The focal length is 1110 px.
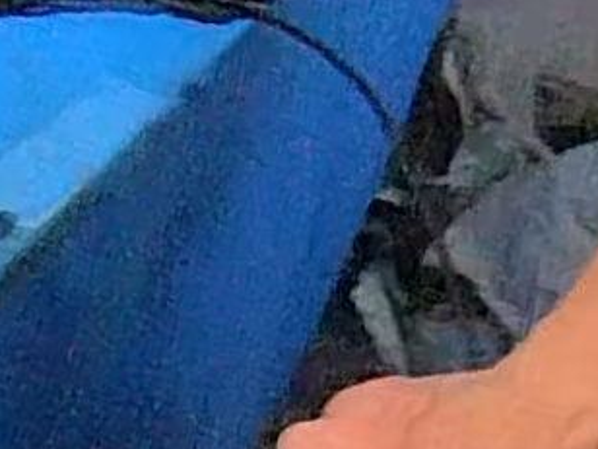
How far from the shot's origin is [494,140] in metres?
1.10

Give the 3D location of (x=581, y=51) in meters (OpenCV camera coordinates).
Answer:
(0.263, -0.163, 1.087)

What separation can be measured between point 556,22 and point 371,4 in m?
0.22

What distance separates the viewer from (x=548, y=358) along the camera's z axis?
1.368 ft

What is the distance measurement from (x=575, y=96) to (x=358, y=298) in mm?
285

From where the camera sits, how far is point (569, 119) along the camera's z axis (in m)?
1.12

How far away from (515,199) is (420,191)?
0.296 ft

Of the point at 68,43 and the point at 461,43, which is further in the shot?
the point at 461,43

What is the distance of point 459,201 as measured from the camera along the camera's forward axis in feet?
3.59

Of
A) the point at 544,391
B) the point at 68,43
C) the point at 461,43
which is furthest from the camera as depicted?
the point at 461,43

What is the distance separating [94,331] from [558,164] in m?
0.59

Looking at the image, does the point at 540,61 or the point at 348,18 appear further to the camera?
the point at 540,61

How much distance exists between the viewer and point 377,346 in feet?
3.62

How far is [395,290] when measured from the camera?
3.635 feet

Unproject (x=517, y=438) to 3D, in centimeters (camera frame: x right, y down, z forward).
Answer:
(7.7, 7.7, 41.5)

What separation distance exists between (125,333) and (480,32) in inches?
20.59

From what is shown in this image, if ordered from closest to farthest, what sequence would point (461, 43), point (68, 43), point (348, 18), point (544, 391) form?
point (544, 391), point (68, 43), point (348, 18), point (461, 43)

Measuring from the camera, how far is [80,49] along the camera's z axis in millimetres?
588

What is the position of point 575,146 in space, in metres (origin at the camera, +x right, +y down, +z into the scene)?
(0.263, -0.075, 1.112)

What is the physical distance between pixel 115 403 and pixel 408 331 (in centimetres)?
49.4

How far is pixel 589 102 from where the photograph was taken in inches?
44.08

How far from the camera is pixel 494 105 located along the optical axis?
1088mm

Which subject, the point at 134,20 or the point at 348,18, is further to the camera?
the point at 348,18
